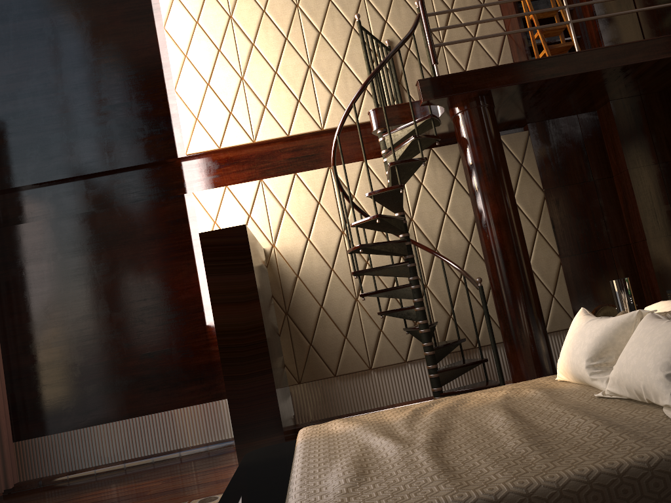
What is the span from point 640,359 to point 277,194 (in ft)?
11.8

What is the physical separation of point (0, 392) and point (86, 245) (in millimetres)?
1338

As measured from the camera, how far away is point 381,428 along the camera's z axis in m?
2.29

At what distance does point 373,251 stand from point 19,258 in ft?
9.87

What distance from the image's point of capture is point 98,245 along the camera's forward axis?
16.2 feet

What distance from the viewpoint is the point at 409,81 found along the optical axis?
16.9 ft

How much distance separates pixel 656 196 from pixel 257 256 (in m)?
3.34

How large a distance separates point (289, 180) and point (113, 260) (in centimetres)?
165

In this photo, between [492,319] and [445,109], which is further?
[492,319]

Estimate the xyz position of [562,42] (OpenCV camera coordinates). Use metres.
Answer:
(1.90, -1.75, 4.87)

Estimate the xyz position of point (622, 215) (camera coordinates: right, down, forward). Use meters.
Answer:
(2.51, -0.32, 5.07)

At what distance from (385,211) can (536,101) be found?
1492 millimetres

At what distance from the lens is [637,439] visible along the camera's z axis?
1502 millimetres

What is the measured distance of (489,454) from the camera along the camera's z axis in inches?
64.9

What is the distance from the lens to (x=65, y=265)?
16.1 ft

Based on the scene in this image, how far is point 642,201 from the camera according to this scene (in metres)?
4.83

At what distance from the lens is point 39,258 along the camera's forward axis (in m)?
4.90

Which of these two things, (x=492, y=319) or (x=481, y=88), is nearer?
(x=481, y=88)

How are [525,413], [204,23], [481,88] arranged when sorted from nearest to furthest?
[525,413] → [481,88] → [204,23]

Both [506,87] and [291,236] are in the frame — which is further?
[291,236]

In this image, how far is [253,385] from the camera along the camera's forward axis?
3.61 metres

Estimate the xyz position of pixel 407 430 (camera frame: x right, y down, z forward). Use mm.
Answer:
(267, 662, 2146)

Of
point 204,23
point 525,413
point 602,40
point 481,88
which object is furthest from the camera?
point 204,23
